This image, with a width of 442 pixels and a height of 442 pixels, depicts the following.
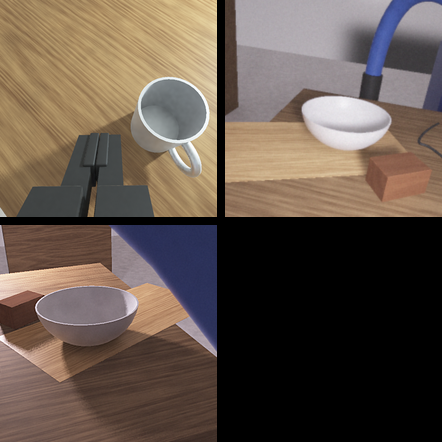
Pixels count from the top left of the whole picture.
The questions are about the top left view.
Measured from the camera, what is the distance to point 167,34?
312 mm

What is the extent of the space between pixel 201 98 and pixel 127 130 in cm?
11.2

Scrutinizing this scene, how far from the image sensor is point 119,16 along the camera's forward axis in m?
0.333

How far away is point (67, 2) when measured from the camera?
352 millimetres

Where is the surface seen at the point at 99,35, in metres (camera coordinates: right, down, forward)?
(-0.018, -0.143, 0.316)

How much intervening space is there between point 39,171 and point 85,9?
12.58 inches

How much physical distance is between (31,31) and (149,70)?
0.240 m

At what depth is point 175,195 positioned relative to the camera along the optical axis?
21.1 centimetres

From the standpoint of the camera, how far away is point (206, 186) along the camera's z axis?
0.213 metres

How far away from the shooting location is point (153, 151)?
0.732ft

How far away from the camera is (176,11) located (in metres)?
0.334

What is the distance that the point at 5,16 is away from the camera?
0.340m

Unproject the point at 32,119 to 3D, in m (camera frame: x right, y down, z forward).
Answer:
(-0.117, 0.017, 0.256)

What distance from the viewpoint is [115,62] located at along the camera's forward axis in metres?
0.291

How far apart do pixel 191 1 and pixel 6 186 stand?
1.567 feet

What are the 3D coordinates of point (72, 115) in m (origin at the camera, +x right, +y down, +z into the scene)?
(-0.056, 0.012, 0.256)

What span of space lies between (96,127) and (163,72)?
5.94 inches

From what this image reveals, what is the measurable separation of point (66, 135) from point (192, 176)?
174 millimetres
